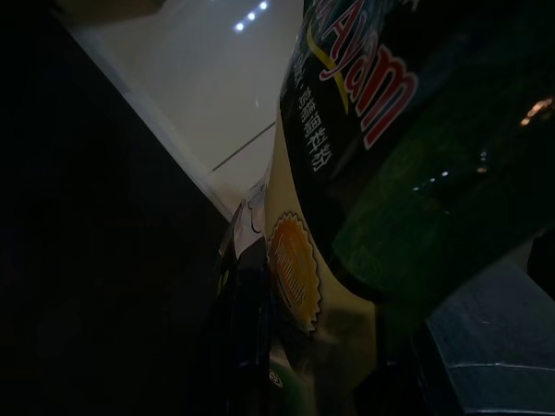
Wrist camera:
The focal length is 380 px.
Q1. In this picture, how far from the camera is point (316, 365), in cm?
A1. 7.6 centimeters

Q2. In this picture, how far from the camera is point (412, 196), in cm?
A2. 6.4 centimeters

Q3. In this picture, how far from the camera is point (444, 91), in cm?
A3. 5.9 centimeters

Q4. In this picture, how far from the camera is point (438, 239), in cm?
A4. 6.2 centimeters

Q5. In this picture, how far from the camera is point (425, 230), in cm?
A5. 6.3 centimeters

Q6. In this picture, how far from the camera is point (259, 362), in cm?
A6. 6.6 centimeters

